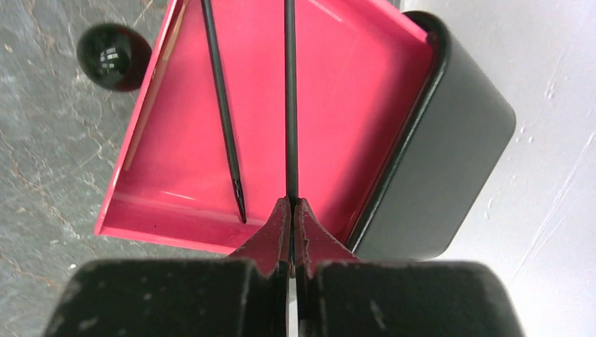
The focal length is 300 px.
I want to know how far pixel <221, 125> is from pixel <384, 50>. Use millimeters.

120 millimeters

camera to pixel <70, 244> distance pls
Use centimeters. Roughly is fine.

Somewhere near 27 centimeters.

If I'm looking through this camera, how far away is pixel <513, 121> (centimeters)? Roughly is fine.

About 29 centimeters from the camera.

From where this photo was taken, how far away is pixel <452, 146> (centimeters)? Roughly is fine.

Depth: 22 centimeters.

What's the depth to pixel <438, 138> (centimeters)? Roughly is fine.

The depth is 21 centimeters.

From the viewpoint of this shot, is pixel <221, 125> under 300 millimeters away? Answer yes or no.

yes

